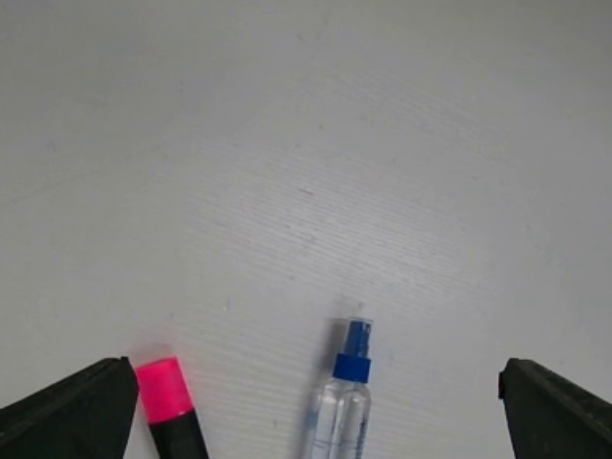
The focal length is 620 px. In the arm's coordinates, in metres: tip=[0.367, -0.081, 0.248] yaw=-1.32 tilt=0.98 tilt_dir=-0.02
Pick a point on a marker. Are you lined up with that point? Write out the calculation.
Marker: at (167, 404)
Where the gripper would land if it went straight down: (188, 345)
Error right in the image ~ -0.013 m
Error up in the image ~ -0.034 m
Image right, in the arm's axes = (cos(yaw), sin(yaw)) = (cos(-1.32), sin(-1.32)) = (0.248, -0.969)
Image up, in the arm's axes = (-sin(yaw), cos(yaw)) = (0.969, 0.248)
Move = error right * image right + error up * image up = -0.013 * (0.248, -0.969) + (-0.034) * (0.969, 0.248) = (-0.036, 0.004) m
Target = tip + move = (0.367, -0.081) + (-0.036, 0.004) = (0.331, -0.077) m
Distance to move = sqrt((-0.036)**2 + 0.004**2) = 0.036 m
Lined up (within 0.02 m)? 0.036 >= 0.02, so no
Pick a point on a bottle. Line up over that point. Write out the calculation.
Bottle: at (339, 409)
Where the gripper would land if it went straight down: (188, 345)
Error right in the image ~ 0.090 m
Error up in the image ~ -0.042 m
Image right, in the arm's axes = (cos(yaw), sin(yaw)) = (cos(-1.32), sin(-1.32)) = (0.248, -0.969)
Image up, in the arm's axes = (-sin(yaw), cos(yaw)) = (0.969, 0.248)
Move = error right * image right + error up * image up = 0.090 * (0.248, -0.969) + (-0.042) * (0.969, 0.248) = (-0.018, -0.098) m
Target = tip + move = (0.367, -0.081) + (-0.018, -0.098) = (0.349, -0.179) m
Distance to move = sqrt((-0.018)**2 + (-0.098)**2) = 0.100 m
Lined up before moving (within 0.02 m)? 0.100 >= 0.02, so no
